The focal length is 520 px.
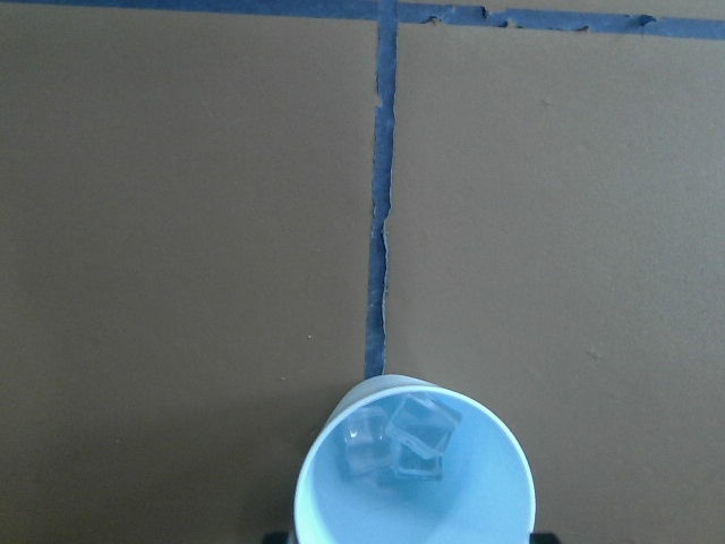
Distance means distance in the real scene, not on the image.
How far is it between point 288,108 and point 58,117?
0.356 feet

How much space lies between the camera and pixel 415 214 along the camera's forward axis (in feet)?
0.830

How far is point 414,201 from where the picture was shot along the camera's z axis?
0.830 ft

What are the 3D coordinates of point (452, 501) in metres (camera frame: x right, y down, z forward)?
(0.037, 0.095, 0.216)

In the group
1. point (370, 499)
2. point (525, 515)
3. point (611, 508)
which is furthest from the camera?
point (611, 508)

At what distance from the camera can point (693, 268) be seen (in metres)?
0.258

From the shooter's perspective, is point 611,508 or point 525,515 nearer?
point 525,515

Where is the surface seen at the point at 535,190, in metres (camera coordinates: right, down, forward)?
(0.084, -0.039, 0.255)

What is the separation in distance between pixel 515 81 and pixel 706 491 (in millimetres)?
221

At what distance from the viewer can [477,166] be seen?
0.836ft

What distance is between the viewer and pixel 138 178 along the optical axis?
0.814 feet

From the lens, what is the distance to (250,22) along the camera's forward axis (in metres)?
0.252

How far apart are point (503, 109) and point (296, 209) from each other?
4.42 inches

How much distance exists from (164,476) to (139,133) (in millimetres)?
162

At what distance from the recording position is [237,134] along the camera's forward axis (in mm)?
251

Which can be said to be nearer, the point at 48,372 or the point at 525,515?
the point at 525,515

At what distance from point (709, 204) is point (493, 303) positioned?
4.70 inches

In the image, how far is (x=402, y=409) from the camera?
0.238 meters

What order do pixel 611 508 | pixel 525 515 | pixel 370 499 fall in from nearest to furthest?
pixel 525 515, pixel 370 499, pixel 611 508

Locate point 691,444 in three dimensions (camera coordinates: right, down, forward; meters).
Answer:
(0.160, 0.085, 0.255)

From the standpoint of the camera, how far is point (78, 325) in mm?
245

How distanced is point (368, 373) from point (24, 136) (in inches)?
7.79
